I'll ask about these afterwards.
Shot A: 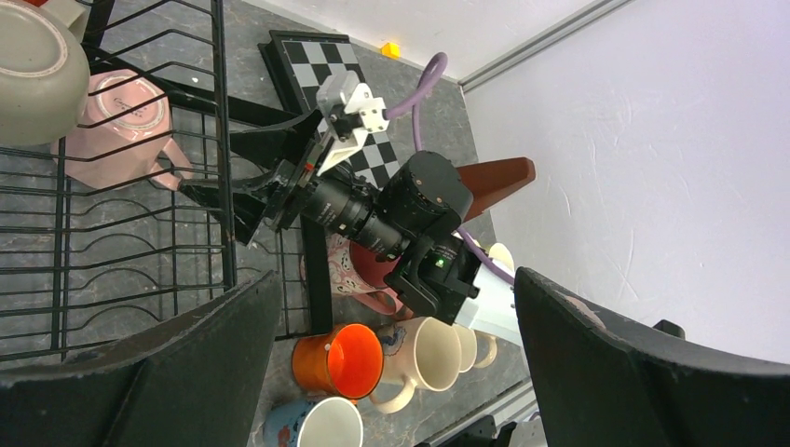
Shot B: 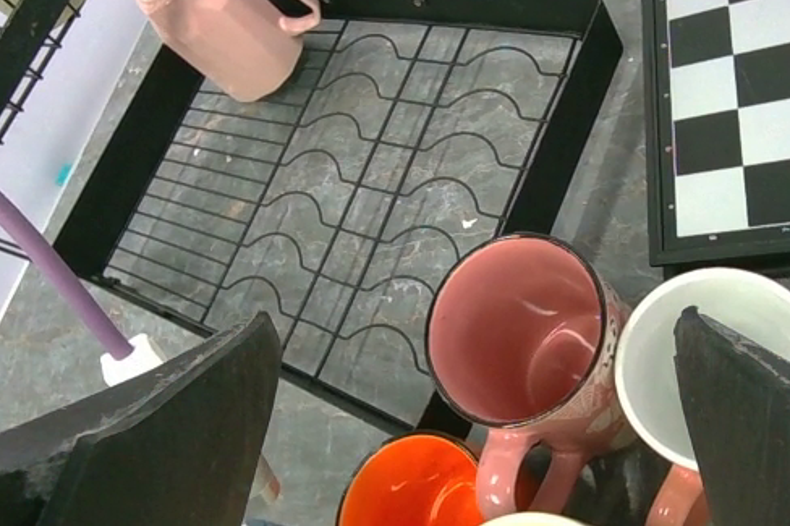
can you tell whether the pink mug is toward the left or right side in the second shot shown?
right
